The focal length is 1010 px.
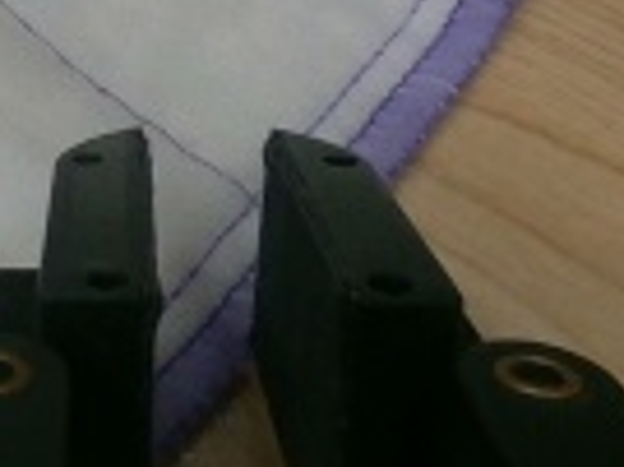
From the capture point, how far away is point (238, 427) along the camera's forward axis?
0.101 metres

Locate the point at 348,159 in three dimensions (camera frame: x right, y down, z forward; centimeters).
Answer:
(0.3, -0.7, 9.5)

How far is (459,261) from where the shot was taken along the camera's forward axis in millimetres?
128

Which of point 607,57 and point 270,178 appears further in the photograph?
point 607,57

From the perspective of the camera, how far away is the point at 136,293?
74 mm

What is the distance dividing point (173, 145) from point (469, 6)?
0.049 m

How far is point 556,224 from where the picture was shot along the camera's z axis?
13.2 cm

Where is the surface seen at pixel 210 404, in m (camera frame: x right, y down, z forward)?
(-0.010, 0.017, 0.099)

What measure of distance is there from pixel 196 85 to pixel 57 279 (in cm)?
6.5

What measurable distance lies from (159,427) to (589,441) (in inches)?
1.76

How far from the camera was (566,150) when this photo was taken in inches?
5.42

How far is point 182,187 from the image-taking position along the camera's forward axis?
0.113m

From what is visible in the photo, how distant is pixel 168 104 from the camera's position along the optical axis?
132 millimetres

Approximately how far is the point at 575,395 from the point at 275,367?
2.9cm

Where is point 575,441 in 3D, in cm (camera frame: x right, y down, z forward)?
(1.6, 1.3, 6.8)

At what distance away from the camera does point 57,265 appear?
0.250ft

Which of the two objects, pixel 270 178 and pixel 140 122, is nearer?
pixel 270 178

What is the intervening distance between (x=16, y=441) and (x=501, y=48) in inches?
3.98

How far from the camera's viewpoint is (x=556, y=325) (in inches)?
4.94
